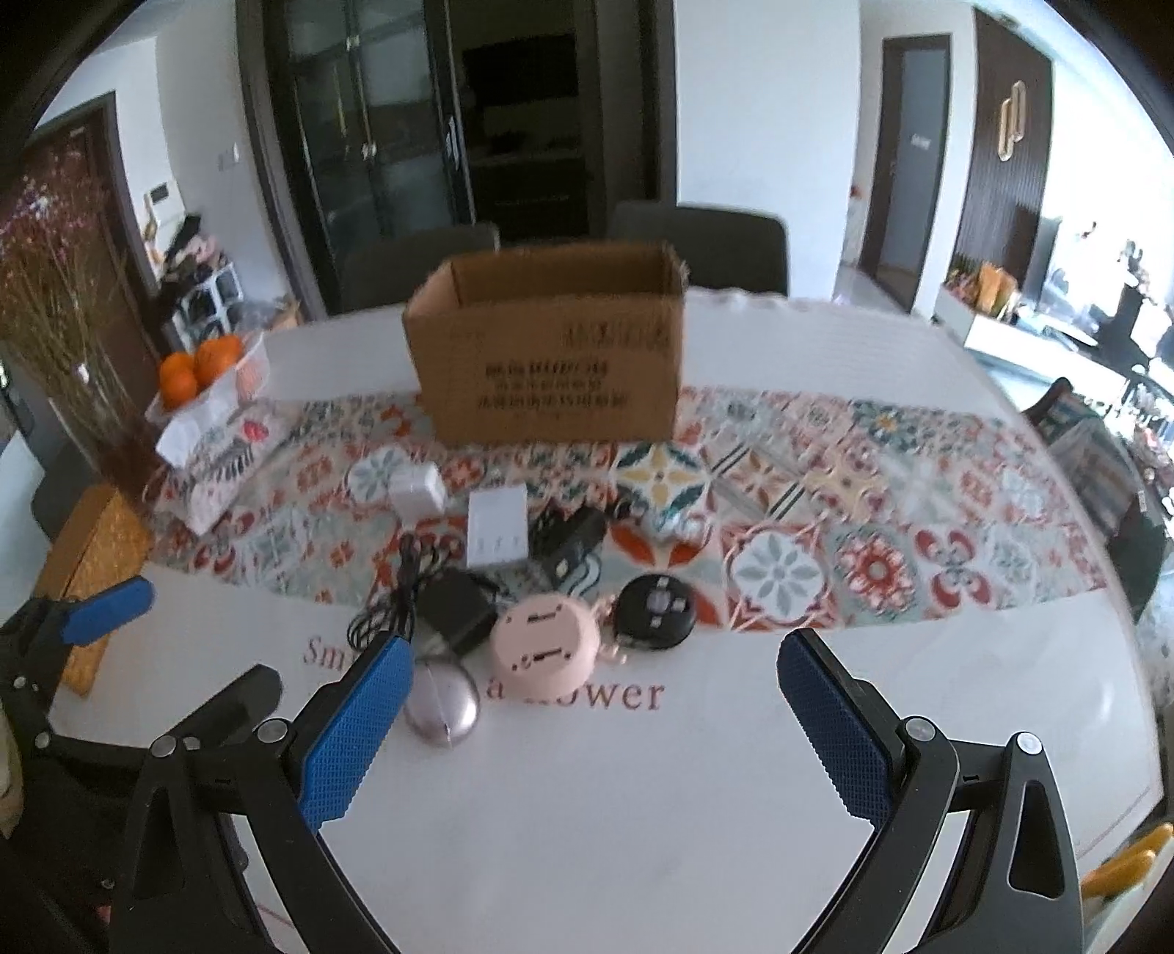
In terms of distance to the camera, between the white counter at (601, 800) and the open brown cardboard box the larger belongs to the open brown cardboard box.
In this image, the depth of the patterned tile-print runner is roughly 13.8 inches.
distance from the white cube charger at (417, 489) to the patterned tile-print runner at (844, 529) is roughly 14.3 inches
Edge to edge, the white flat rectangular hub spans 2.0 inches.
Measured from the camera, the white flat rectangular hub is 13.6 inches away.
